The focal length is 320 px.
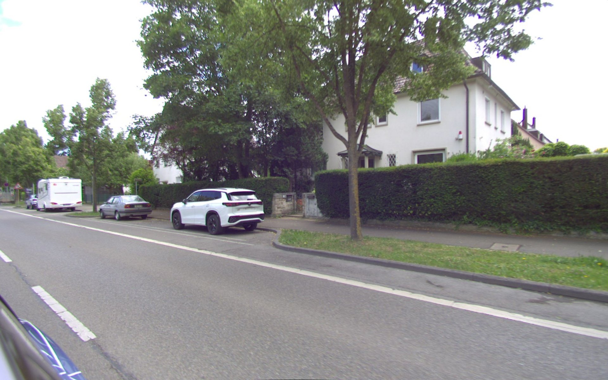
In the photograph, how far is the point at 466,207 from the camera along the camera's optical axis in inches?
372

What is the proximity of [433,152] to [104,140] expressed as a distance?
867 inches

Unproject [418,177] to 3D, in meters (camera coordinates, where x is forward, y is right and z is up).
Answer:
(10.35, 3.91, 0.36)

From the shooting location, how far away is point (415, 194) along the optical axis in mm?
10585

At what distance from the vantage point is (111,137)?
22.9m

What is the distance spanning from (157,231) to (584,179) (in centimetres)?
1413

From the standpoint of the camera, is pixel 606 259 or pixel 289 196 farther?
pixel 289 196

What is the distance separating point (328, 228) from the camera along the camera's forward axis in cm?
1180

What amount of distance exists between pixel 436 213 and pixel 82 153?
24.2m

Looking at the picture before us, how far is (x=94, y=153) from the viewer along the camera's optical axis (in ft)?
73.8

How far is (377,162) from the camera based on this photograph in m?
19.5

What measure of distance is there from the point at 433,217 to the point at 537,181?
9.95ft

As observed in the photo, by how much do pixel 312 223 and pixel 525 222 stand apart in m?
7.38

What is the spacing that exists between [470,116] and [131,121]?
57.7ft

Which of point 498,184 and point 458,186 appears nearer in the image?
point 498,184

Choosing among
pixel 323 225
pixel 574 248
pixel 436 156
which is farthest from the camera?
pixel 436 156

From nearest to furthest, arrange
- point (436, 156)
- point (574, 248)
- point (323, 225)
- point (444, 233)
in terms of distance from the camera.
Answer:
point (574, 248) → point (444, 233) → point (323, 225) → point (436, 156)

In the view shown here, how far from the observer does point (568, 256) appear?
21.3 ft

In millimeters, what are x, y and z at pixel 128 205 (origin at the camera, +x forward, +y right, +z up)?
(17689, -9543, -876)

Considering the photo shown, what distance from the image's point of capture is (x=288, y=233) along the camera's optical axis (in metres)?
10.9

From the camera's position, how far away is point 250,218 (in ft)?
36.5

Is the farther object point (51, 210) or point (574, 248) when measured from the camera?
point (51, 210)

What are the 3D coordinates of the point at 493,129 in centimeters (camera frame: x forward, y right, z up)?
(1854, 1142, 339)
